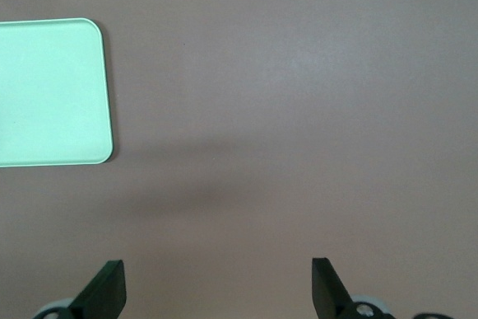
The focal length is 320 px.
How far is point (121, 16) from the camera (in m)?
0.57
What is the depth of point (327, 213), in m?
0.61
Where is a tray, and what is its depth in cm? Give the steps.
Pixel: (43, 112)
Edge pixels: (38, 21), (43, 165)
Span in pixels = √((43 − 38)² + (165 − 21)²) = 144 px
Physical span ≈ 26.8 cm
Depth = focal length × physical span ÷ span in pixels = 320 × 26.8 ÷ 144 = 59.6 cm
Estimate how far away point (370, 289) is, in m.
0.63
